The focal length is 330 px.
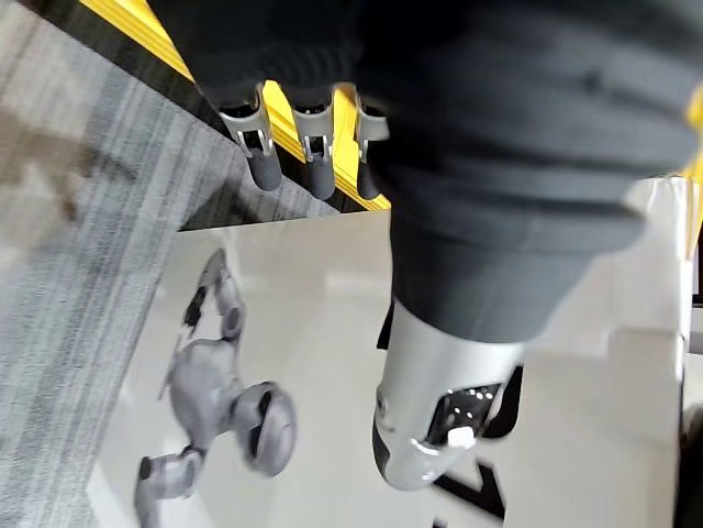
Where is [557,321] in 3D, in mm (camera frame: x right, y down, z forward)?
(111, 27, 188)

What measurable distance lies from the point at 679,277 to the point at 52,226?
2.255 ft

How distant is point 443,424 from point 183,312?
1.570ft

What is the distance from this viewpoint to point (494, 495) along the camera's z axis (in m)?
0.18

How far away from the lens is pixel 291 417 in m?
0.29

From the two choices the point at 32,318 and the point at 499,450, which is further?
the point at 32,318

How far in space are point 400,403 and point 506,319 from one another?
5.0 centimetres

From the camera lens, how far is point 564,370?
179mm

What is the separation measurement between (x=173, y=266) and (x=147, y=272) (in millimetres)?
45

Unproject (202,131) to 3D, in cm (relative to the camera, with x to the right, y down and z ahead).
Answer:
(-31.2, -27.9, 64.8)

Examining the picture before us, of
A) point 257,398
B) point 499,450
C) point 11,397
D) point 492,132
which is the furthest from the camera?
point 11,397

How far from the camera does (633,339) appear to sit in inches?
6.51

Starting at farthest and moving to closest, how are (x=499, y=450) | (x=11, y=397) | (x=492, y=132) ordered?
1. (x=11, y=397)
2. (x=499, y=450)
3. (x=492, y=132)

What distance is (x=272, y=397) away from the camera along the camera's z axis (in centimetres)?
31.0

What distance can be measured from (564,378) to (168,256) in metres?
0.63

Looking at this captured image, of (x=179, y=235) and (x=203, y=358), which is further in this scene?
(x=179, y=235)

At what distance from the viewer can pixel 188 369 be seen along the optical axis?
1.403ft

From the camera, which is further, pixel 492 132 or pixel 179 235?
pixel 179 235

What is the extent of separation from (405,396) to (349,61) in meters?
0.09

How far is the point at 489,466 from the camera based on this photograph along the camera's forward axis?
18.6 cm

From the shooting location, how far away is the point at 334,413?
261mm

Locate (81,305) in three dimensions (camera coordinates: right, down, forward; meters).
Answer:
(-0.428, 0.048, 0.504)

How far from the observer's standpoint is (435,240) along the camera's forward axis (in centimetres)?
6.4
